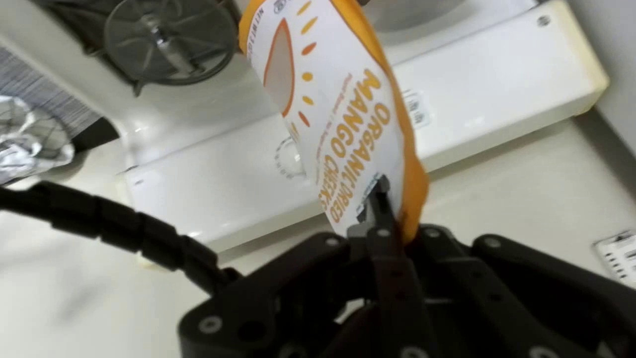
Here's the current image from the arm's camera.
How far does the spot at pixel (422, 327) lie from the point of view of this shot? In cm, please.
7.5 centimeters
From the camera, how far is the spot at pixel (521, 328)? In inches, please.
3.0 inches
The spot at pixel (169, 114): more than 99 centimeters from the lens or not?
no
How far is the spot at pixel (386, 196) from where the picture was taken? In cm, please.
15.6 centimeters
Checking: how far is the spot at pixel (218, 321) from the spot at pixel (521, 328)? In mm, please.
66 millimeters
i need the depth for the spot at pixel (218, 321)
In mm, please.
86 millimeters
